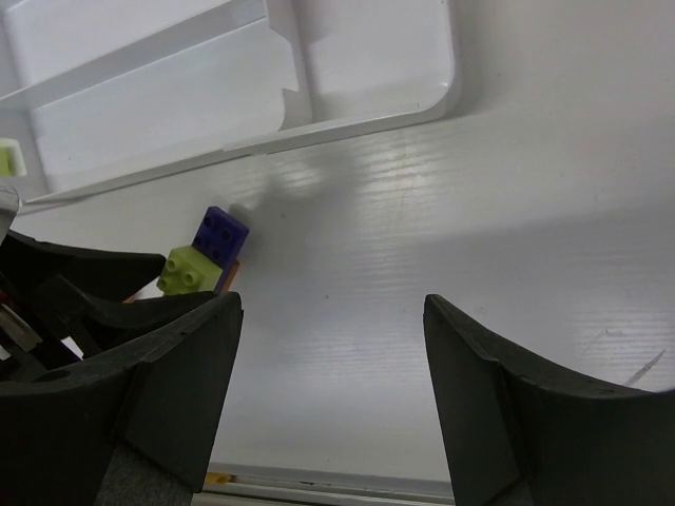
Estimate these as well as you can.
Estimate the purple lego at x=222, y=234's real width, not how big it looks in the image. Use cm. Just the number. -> 3.1
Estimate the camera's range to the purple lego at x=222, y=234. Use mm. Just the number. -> 276
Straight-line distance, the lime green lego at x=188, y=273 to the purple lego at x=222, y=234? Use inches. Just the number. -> 1.3
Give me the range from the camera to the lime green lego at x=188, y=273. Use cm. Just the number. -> 26.5
